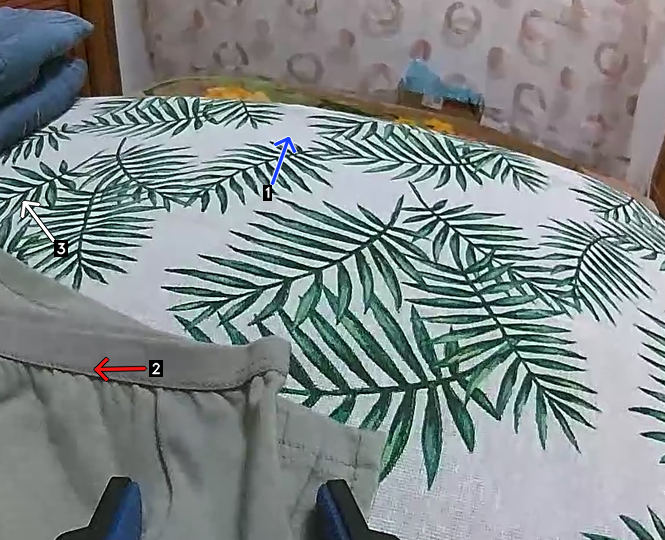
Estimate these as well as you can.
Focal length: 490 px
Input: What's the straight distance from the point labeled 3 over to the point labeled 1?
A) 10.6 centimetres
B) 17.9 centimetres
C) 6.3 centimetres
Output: B
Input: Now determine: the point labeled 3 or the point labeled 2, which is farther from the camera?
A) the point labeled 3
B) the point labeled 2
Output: A
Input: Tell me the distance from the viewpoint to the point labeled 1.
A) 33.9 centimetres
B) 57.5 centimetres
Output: A
